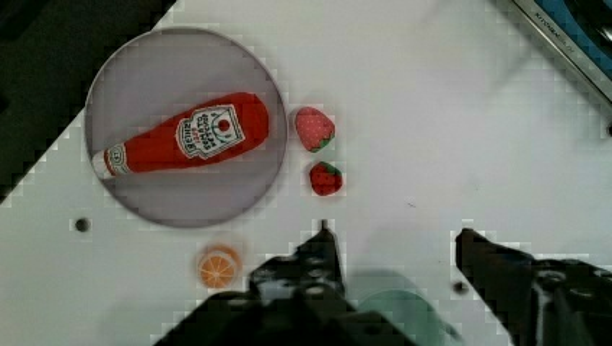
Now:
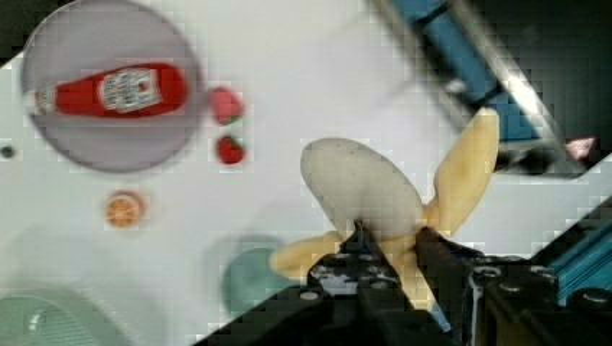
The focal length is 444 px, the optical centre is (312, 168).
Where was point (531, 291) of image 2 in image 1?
on the gripper
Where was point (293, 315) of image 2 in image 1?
on the gripper
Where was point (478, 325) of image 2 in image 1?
on the gripper
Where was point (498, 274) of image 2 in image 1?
on the gripper
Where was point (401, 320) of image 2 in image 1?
on the gripper
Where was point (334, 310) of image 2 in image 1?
on the gripper
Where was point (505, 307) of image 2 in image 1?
on the gripper
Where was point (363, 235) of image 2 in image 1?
on the gripper
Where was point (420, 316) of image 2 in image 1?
on the gripper
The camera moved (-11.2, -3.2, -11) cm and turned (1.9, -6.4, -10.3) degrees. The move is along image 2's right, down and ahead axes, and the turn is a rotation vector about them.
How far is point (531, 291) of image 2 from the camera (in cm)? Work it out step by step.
Match in image 1: it moves with the camera, so can't triangulate
Depth by eye: about 11.1 cm
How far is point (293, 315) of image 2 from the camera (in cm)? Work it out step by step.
Match in image 1: it moves with the camera, so can't triangulate
Depth by eye: about 10.0 cm
